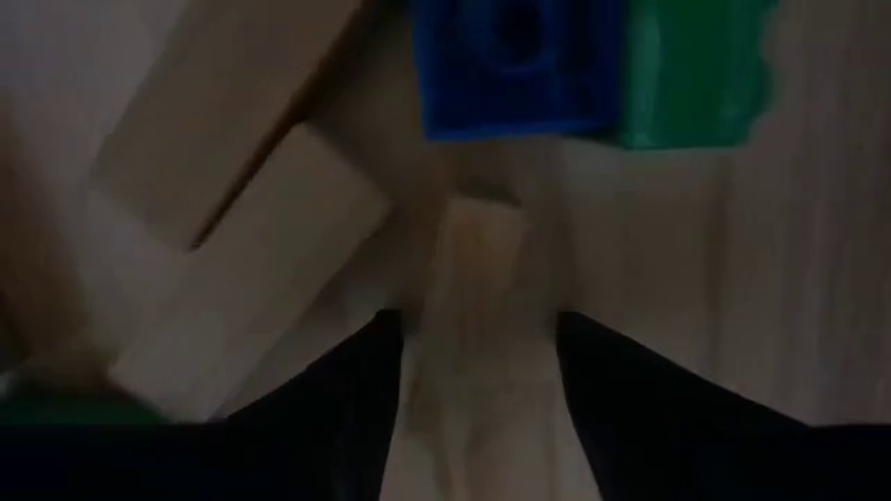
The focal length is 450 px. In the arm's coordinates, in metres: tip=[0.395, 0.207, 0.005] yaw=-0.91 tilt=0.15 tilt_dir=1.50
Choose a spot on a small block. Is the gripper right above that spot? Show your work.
Small block: at (482, 320)
Spot straight below the gripper: (490, 332)
Gap right in the image: about -0.001 m
Gap up in the image: about 0.003 m
Image right, in the arm's axes = (cos(yaw), sin(yaw)) = (cos(-0.91), sin(-0.91)) = (0.614, -0.790)
Image up, in the arm's axes = (-sin(yaw), cos(yaw)) = (0.790, 0.614)
Move = gap right * image right + gap up * image up = -0.001 * (0.614, -0.790) + 0.003 * (0.790, 0.614) = (0.002, 0.003) m
New position = tip + move = (0.395, 0.207) + (0.002, 0.003) = (0.397, 0.210) m
Distance to move = sqrt(0.002^2 + 0.003^2) = 0.004 m
Lined up (within 0.02 m)? 0.004 < 0.02, so yes
